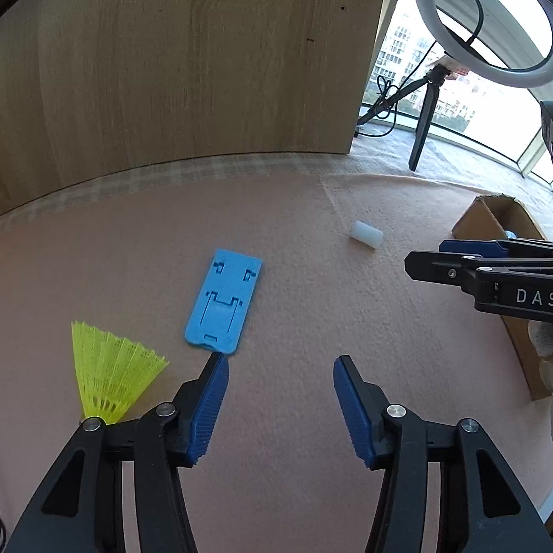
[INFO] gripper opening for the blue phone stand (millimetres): 37
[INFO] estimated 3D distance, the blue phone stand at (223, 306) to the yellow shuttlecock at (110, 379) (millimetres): 92
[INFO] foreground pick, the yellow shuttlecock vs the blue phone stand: yellow shuttlecock
